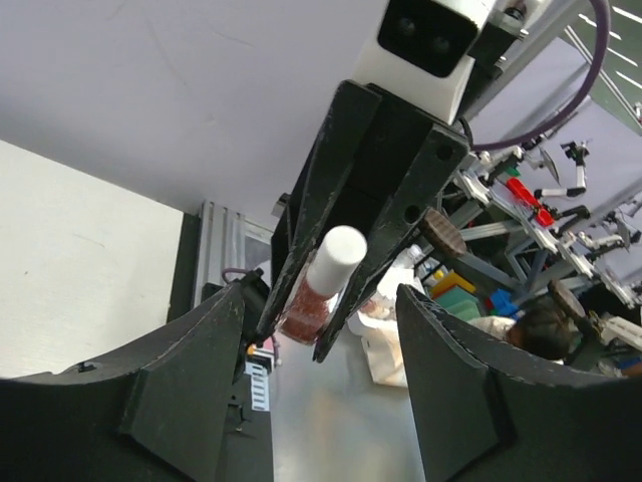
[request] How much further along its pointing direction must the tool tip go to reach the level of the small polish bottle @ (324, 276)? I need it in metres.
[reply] ~0.009 metres
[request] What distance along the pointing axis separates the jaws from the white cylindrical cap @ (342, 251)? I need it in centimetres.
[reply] ~1.1 centimetres
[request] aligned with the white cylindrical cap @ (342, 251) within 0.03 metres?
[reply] yes
